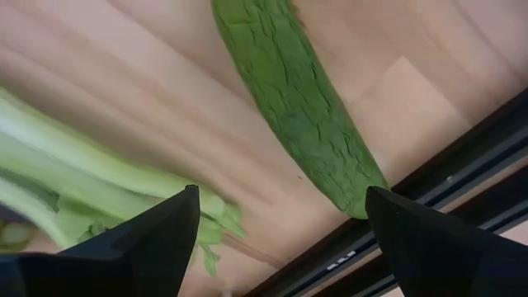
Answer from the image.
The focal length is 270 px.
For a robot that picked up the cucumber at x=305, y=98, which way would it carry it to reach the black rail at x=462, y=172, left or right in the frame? Right.
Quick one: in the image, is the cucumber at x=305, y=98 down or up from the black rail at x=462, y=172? Up.
